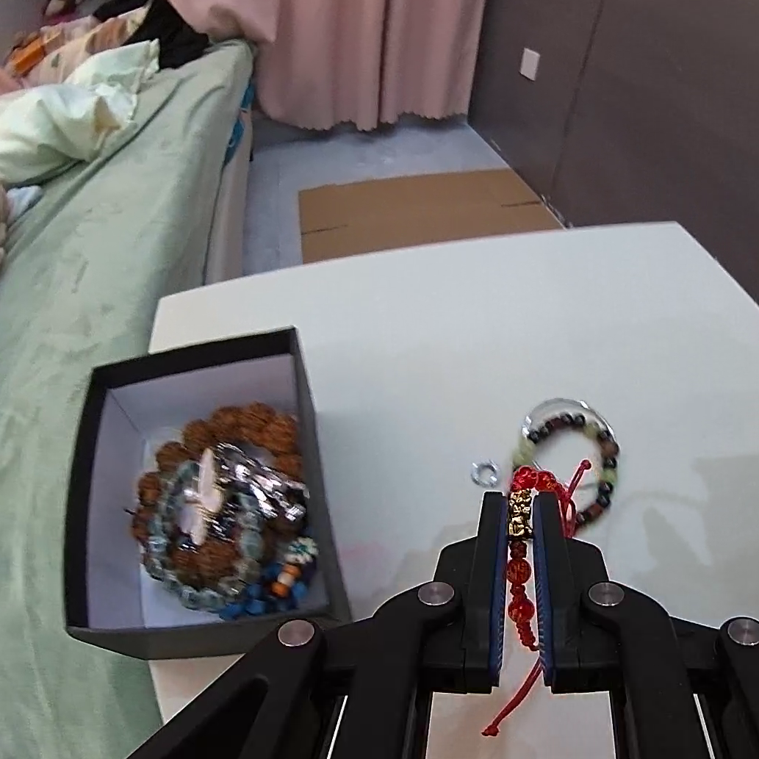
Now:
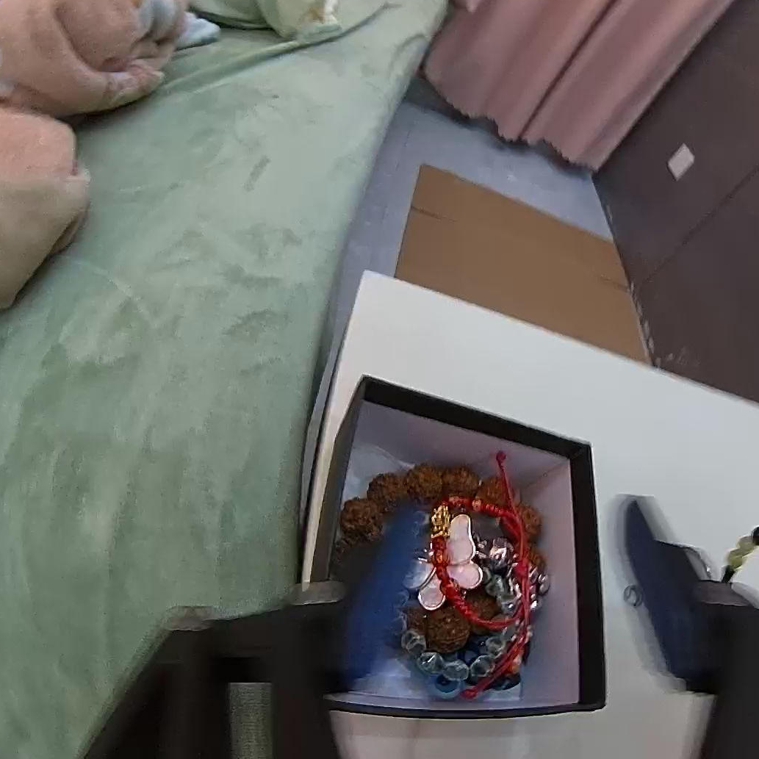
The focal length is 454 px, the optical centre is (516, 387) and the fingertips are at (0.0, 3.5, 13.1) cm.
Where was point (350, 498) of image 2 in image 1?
[142, 476]
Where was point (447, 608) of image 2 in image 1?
[209, 541]
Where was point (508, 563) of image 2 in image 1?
[252, 478]
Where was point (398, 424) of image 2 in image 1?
[147, 394]
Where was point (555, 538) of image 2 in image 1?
[302, 437]
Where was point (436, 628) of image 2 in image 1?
[198, 562]
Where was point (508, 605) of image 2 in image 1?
[246, 521]
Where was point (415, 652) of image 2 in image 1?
[172, 586]
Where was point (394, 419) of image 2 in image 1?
[142, 391]
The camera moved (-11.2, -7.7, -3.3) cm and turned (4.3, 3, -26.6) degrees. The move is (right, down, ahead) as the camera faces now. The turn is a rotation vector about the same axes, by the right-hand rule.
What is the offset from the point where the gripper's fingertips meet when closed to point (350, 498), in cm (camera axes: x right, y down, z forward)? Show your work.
Same point in image 1: (142, 476)
Lens distortion: too large to triangulate
Depth by eye ≈ 18.1 cm
Right of the camera ≈ -7.1 cm
Down from the camera ≈ 4.7 cm
Offset = (right, down, depth) - fingertips = (-7.1, 4.7, 18.1) - (0.0, 3.5, 13.1) = (-7.1, 1.2, 5.0) cm
Is that point where the fingertips would close? no
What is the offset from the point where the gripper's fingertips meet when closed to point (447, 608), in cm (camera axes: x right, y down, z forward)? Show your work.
Same point in image 1: (209, 541)
Lens distortion: too large to triangulate
Depth by eye ≈ 15.7 cm
Right of the camera ≈ -2.6 cm
Down from the camera ≈ 8.4 cm
Offset = (right, down, depth) - fingertips = (-2.6, 8.4, 15.7) - (0.0, 3.5, 13.1) = (-2.6, 4.9, 2.6) cm
Is that point where the fingertips would close? no
